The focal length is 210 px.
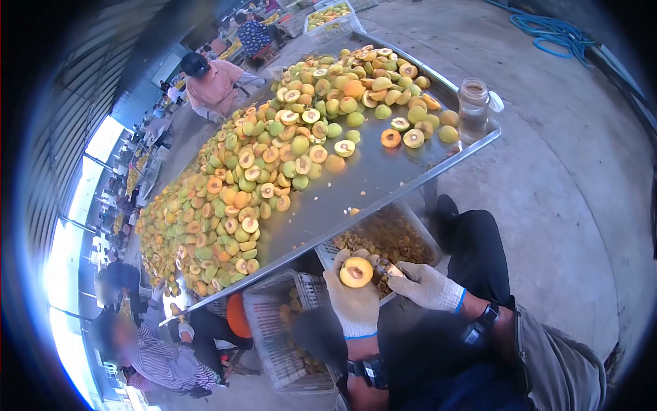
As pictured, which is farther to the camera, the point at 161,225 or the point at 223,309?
the point at 223,309

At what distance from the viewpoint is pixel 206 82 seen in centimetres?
111.1

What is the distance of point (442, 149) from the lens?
0.576m

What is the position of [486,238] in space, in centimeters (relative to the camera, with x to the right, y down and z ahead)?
(30.9, 6.0, 39.4)

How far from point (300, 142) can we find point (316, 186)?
0.543 ft

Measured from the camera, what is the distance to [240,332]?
3.020ft

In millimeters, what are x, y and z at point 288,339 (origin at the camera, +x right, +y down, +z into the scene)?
(-322, 689, 957)

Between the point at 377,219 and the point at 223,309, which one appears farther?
the point at 223,309

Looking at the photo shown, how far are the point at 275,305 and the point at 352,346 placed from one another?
2.631ft

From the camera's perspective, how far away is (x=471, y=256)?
38.5 centimetres

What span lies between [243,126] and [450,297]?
82.0cm

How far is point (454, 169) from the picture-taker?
973 mm

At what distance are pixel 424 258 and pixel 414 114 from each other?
1.738 feet

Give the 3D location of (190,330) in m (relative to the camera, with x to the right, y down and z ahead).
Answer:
(-0.821, 0.619, 0.731)

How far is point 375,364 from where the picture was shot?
0.292m

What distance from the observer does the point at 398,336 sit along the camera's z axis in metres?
0.464

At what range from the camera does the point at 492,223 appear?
41.6 centimetres

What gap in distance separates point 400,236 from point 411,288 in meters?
0.515

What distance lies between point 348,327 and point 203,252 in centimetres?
67.9

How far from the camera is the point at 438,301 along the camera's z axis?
31.1 cm
